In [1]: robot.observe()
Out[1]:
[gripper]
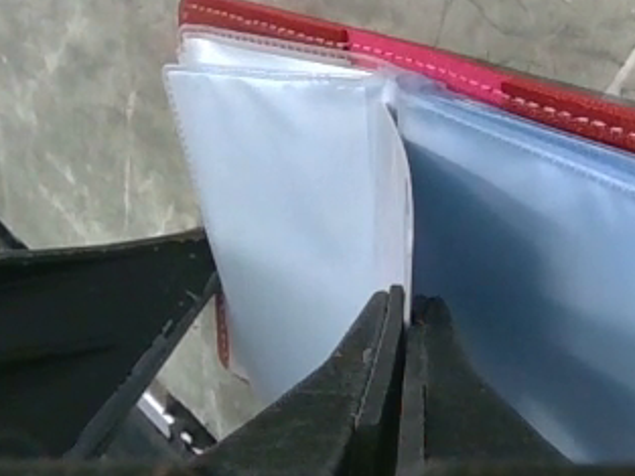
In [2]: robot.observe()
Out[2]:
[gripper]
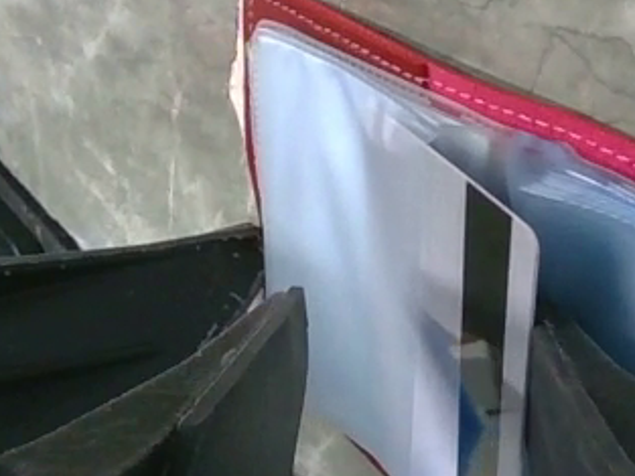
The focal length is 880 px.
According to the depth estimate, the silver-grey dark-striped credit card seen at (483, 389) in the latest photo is 15.1 cm from the camera.
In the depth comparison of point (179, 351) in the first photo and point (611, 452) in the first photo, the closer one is point (611, 452) in the first photo.
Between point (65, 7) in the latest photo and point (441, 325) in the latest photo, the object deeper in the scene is point (65, 7) in the latest photo.
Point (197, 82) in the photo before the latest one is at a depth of 20.3 cm.
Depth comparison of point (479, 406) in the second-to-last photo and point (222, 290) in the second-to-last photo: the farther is point (222, 290) in the second-to-last photo.
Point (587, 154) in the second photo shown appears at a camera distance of 12.8 cm.
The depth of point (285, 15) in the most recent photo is 18.2 cm.
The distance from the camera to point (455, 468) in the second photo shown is 16.7 cm.
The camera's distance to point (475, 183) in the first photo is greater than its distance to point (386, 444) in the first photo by 6.1 cm.
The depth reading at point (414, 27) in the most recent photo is 15.4 cm.
